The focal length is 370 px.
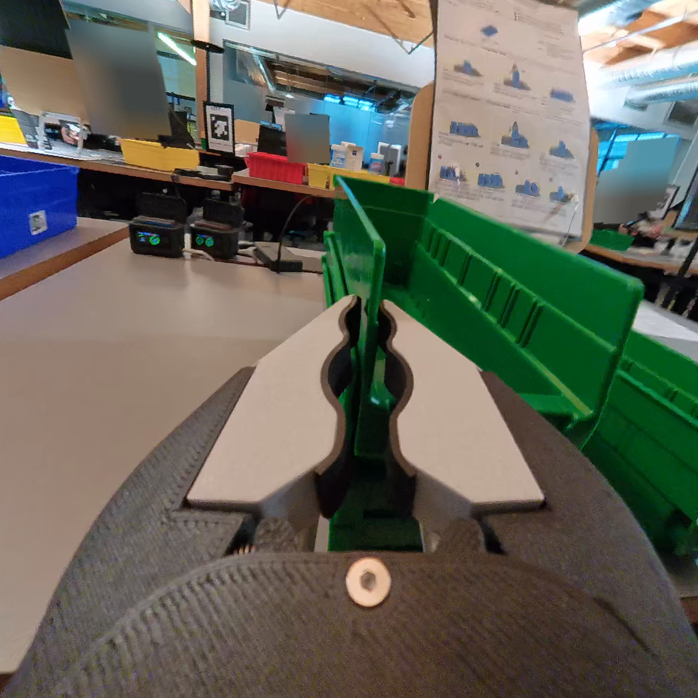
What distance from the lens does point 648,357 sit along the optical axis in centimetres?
31.4

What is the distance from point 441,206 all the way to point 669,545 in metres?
0.302

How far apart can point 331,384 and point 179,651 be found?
0.056 meters

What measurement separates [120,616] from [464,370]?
7.9 cm

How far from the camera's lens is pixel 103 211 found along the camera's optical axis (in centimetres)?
184.0

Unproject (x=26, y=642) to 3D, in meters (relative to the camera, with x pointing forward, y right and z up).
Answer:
(0.167, -0.132, -0.120)

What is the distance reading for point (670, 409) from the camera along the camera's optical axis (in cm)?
20.6

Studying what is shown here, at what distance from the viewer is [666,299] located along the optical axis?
1.298 m

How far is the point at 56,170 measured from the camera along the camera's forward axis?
0.597 meters

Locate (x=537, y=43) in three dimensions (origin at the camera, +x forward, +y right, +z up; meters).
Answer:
(0.587, 0.330, 0.532)

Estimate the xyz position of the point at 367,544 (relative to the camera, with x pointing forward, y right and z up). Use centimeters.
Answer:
(17.5, 1.0, -9.0)

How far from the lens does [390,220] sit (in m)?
0.370

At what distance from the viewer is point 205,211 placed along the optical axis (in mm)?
686

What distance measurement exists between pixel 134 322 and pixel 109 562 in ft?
1.358

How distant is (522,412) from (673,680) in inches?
1.79

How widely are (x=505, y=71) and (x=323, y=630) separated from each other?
30.00 inches

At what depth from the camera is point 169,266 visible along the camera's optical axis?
599 millimetres

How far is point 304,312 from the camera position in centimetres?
51.4
